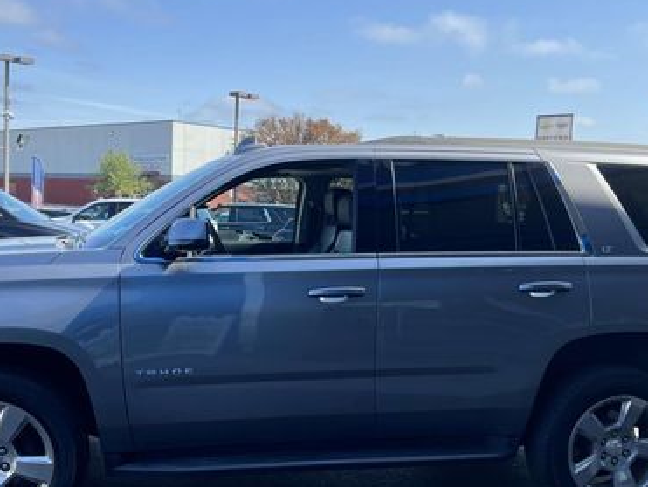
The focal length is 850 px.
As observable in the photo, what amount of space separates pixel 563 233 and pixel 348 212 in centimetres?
112

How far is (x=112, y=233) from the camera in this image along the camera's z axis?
4188mm

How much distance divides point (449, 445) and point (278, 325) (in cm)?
114

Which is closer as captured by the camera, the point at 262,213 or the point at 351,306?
the point at 351,306

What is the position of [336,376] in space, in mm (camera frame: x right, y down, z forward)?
(60, 649, 4104)

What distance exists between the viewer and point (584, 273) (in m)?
4.36

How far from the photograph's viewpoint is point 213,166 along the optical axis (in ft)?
14.4

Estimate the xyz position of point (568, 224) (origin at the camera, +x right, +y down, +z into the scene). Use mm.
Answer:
(1268, -96, 4455)

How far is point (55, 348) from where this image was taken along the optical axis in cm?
385

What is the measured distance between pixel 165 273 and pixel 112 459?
948 mm

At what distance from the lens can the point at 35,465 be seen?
12.7ft

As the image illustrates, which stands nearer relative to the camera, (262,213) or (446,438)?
(446,438)

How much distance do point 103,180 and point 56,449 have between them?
227ft

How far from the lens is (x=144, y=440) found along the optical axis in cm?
400

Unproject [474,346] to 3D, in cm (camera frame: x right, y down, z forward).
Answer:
(75, 52, 424)

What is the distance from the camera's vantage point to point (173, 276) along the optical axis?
13.1 ft

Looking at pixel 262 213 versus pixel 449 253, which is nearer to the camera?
pixel 449 253

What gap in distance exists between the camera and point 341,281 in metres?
4.12

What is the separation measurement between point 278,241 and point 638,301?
2100mm

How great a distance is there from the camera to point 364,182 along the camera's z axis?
4387 mm

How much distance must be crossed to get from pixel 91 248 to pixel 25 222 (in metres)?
9.55
